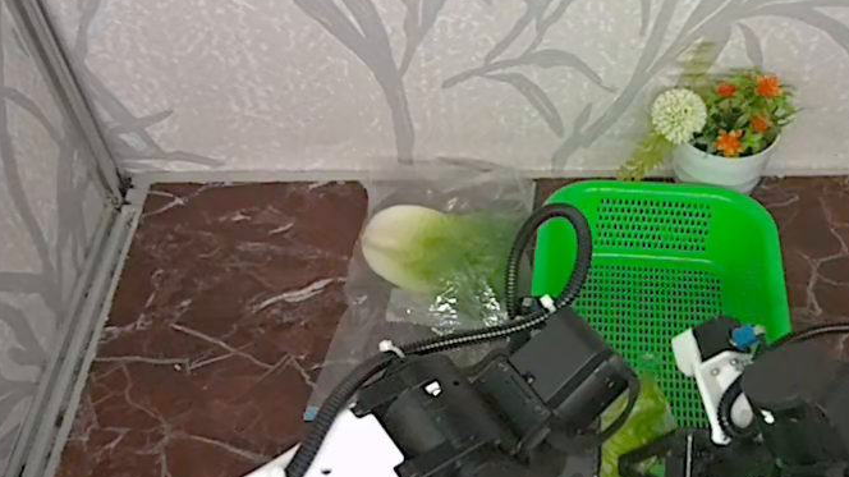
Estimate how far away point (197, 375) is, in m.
1.044
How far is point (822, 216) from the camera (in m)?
1.194
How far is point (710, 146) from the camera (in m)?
1.114
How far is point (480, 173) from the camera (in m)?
1.117
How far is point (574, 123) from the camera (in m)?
1.213
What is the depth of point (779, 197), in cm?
122.1
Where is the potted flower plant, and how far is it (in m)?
(721, 133), 1.101 m
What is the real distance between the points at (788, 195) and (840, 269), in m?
0.126
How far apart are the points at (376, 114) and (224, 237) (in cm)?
24.5
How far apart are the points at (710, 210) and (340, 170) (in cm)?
49.8
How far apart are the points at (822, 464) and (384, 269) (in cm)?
62.8
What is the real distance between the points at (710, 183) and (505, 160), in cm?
27.8
